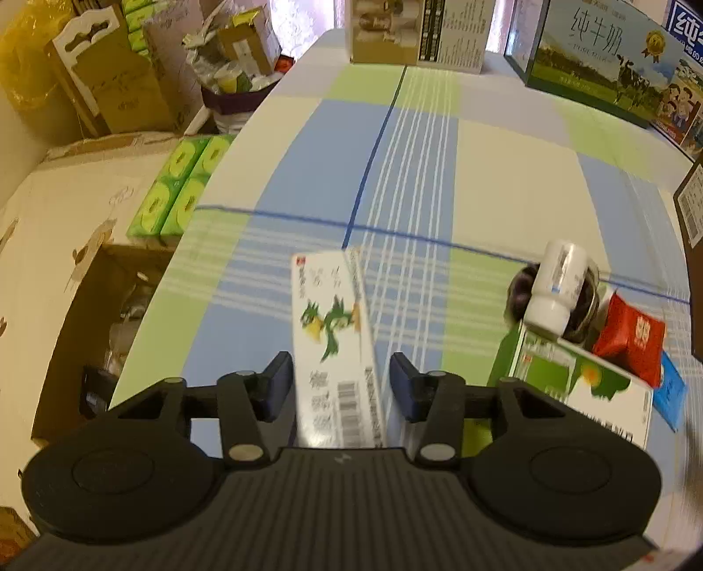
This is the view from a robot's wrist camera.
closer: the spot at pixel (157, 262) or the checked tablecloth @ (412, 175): the checked tablecloth @ (412, 175)
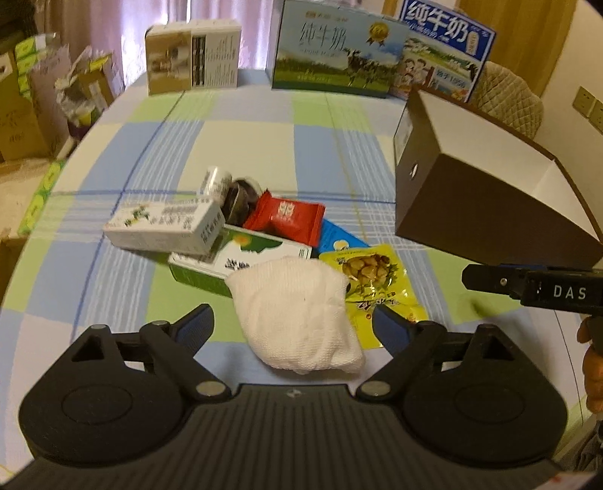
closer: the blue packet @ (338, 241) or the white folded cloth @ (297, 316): the white folded cloth
